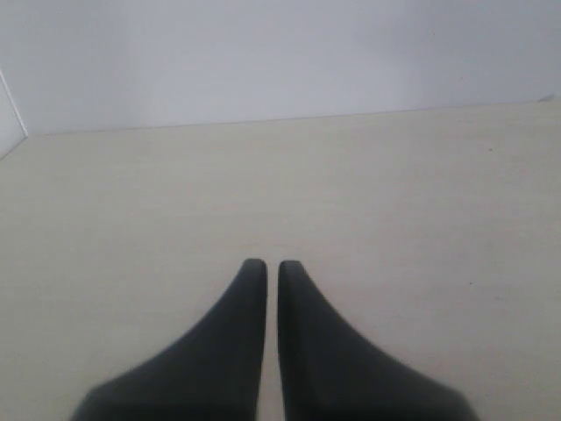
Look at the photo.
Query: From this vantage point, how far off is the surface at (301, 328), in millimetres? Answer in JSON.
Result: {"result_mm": 80}
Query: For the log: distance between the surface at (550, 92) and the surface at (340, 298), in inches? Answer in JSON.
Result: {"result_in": 20.3}
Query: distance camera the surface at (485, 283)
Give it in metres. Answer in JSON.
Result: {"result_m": 0.365}
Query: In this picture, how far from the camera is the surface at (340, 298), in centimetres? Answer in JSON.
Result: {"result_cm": 36.2}
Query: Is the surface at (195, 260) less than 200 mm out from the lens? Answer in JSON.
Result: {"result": false}
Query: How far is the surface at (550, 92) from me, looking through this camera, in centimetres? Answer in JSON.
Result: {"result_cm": 65.2}
